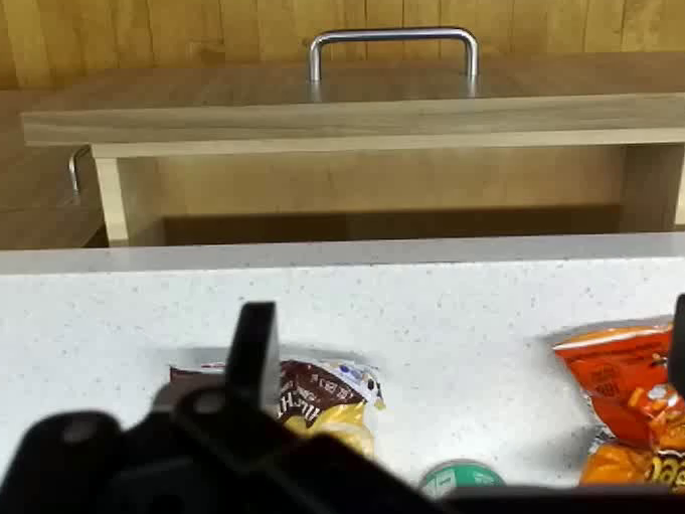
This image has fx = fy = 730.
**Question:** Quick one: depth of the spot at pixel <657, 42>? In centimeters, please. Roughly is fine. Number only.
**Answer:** 117

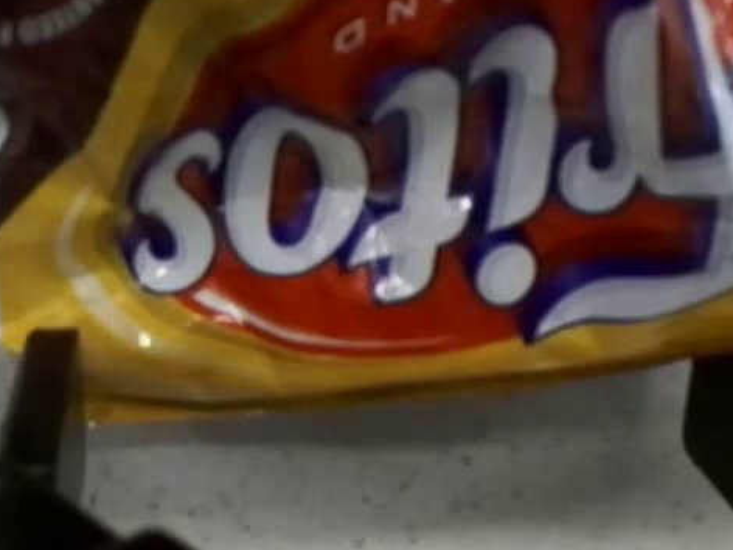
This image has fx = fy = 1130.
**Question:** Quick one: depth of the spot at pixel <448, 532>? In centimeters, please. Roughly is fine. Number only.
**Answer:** 19

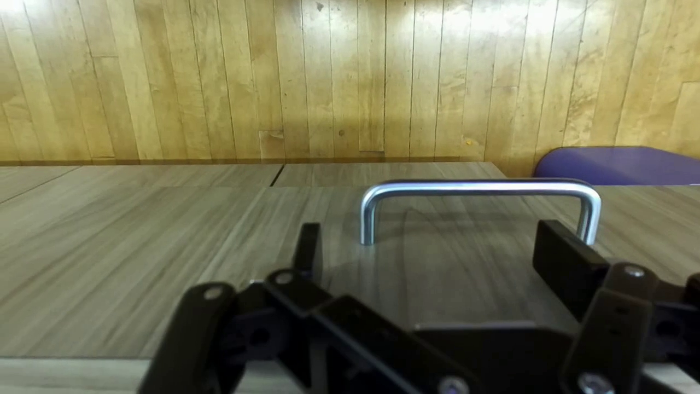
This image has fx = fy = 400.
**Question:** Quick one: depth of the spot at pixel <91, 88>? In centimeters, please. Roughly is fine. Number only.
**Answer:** 89

